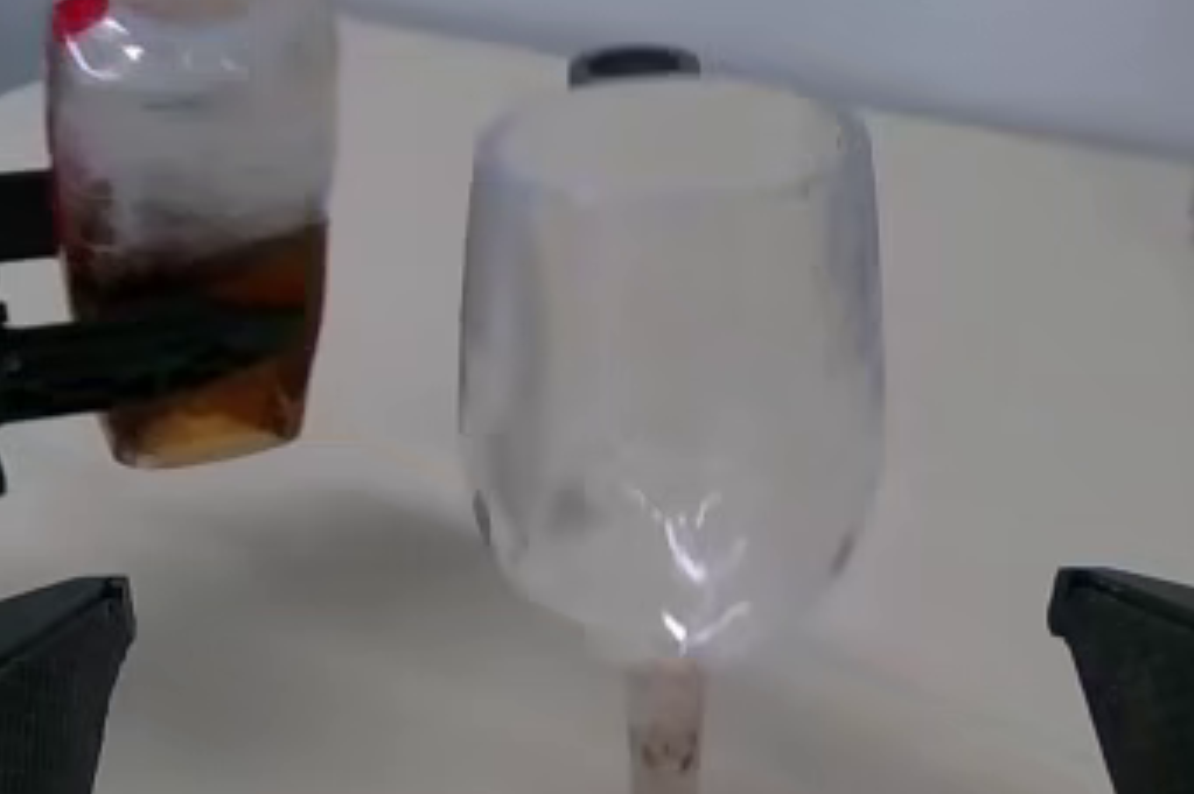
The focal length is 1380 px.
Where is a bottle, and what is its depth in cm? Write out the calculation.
Position in the image: (197, 162)
Endpoints: (50, 152), (334, 152)
Apparent size = 334 − 50 = 284 px
Actual size ≈ 5.8 cm
Depth = focal length × actual size / apparent size = 1380 × 5.8 / 284 = 28.2 cm
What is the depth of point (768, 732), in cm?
33.5
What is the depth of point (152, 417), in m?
0.31
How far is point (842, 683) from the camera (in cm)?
34.6
